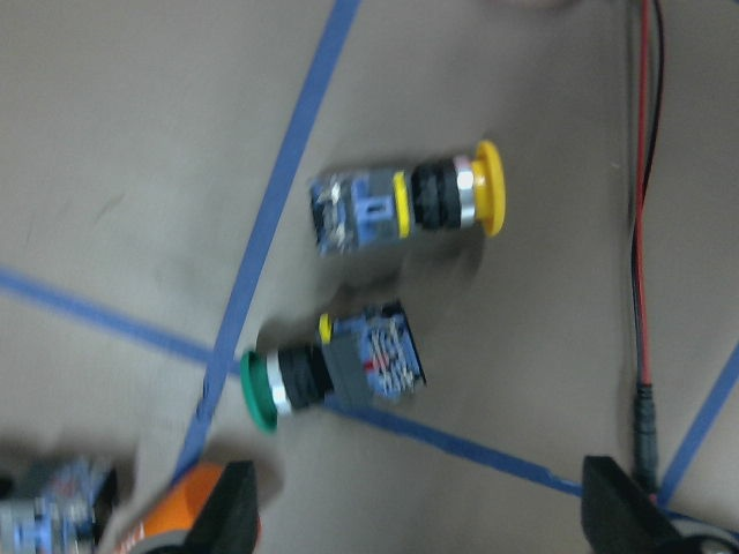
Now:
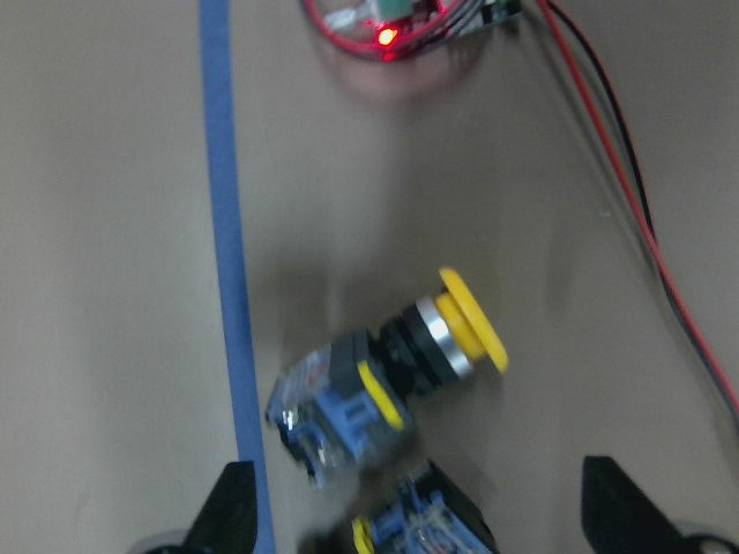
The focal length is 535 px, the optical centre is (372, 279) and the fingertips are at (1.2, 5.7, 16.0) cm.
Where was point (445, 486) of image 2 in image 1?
[405, 315]
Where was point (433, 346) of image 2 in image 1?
[455, 192]
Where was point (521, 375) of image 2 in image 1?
[496, 266]
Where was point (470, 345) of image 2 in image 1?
[482, 204]
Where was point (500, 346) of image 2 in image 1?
[503, 215]
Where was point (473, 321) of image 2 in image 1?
[495, 183]
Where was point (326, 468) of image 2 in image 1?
[332, 245]
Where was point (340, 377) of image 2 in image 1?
[375, 179]
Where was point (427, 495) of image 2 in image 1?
[390, 314]
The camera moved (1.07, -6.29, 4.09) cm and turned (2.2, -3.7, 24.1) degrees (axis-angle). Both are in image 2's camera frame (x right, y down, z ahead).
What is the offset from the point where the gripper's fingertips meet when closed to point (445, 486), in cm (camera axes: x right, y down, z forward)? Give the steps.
Same point in image 1: (405, 315)
Lens distortion: small
With the camera's turn undone = (405, 315) rotated by (-2.2, 3.7, -24.1) degrees = (455, 311)
Parallax in y = 311 - 486 = -175 px
Pixels from centre = 311 - 279 = 32 px
Depth = (focal length · move down - pixels from centre · move ahead) / parallax = (535 · (-6.29) - 32 · 4.09) / (-175) = (-3365.15 - 130.88) / (-175) = -3496.03 / (-175) = 20.0 cm
Right of the camera = (x - centre x) · depth / focal length = (445 - 372) · 20.0 / 535 = 2.7 cm
Down from the camera = (y - centre y) · depth / focal length = (486 - 279) · 20.0 / 535 = 7.7 cm
Offset = (right, down, depth) - fingertips = (2.7, 7.7, 20.0) - (1.2, 5.7, 16.0) = (1.5, 2.0, 4.0) cm
Between the fingers? no
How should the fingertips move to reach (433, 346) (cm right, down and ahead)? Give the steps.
Same point in image 1: (455, 192)
Lens distortion: small
With the camera's turn undone = (455, 192) rotated by (-2.2, 3.7, -24.1) degrees = (450, 178)
Parallax in y = 178 - 346 = -168 px
Pixels from centre = 178 - 279 = -101 px
Depth = (focal length · move down - pixels from centre · move ahead) / parallax = (535 · (-6.29) - (-101) · 4.09) / (-168) = (-3365.15 - (-413.09)) / (-168) = -2952.06 / (-168) = 17.6 cm
Right of the camera = (x - centre x) · depth / focal length = (433 - 372) · 17.6 / 535 = 2.0 cm
Down from the camera = (y - centre y) · depth / focal length = (346 - 279) · 17.6 / 535 = 2.2 cm
Offset = (right, down, depth) - fingertips = (2.0, 2.2, 17.6) - (1.2, 5.7, 16.0) = (0.8, -3.5, 1.6) cm
Between the fingers? no
